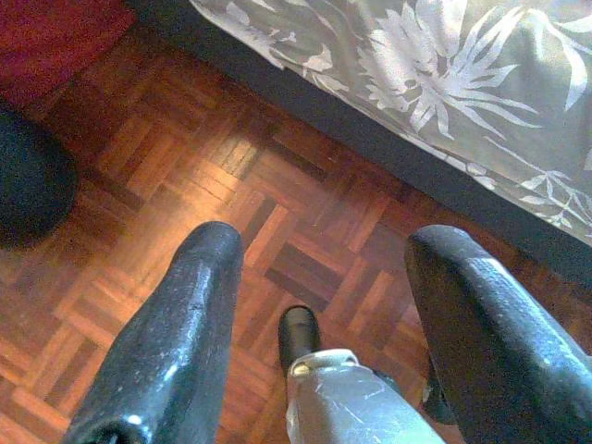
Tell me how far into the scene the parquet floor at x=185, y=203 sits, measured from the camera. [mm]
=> 681 mm
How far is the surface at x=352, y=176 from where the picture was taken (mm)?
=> 698 mm
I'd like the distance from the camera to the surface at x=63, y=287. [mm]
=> 654 mm
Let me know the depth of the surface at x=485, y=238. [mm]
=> 698 mm
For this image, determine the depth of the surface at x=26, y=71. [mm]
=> 601 mm
